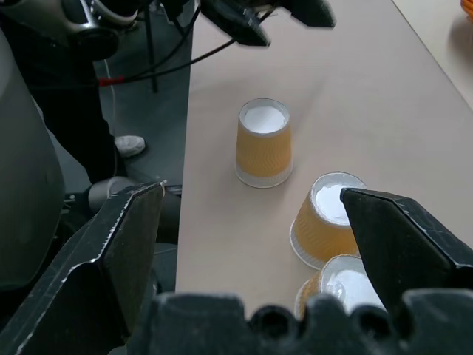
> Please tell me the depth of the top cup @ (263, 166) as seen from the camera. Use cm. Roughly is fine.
32
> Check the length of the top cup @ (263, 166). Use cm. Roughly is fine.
10
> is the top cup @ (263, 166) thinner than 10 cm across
Yes.
